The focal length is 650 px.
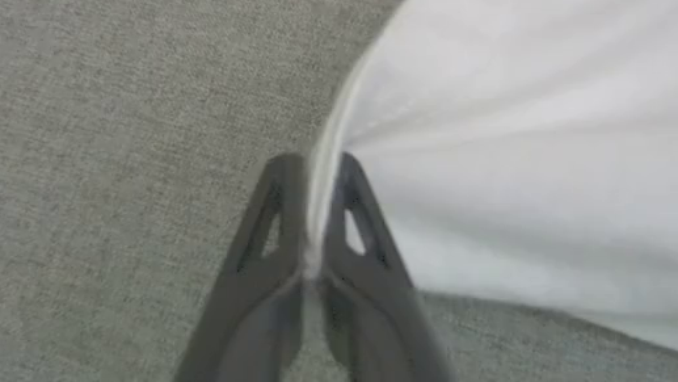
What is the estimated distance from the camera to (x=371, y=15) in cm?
17.0

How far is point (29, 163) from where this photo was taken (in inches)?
5.99

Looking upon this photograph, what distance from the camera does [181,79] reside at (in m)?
0.161

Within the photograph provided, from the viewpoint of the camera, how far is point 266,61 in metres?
0.164

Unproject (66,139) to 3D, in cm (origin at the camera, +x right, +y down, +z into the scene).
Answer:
(-6.7, -1.3, 15.4)

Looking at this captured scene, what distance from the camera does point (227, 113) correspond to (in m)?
0.159

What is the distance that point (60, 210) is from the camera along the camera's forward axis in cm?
15.0

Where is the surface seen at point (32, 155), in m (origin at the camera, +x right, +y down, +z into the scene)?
(-0.075, -0.009, 0.153)

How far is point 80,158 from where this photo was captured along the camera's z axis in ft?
0.503

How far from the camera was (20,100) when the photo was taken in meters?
0.156

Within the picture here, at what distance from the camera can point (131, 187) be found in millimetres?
153

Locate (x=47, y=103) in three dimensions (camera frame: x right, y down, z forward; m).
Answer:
(-0.073, -0.022, 0.157)
